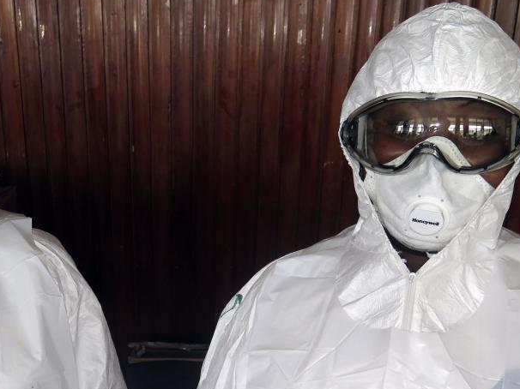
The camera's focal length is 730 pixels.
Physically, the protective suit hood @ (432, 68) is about 30.0 cm in length.
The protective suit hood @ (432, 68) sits 65.2 cm from the camera.
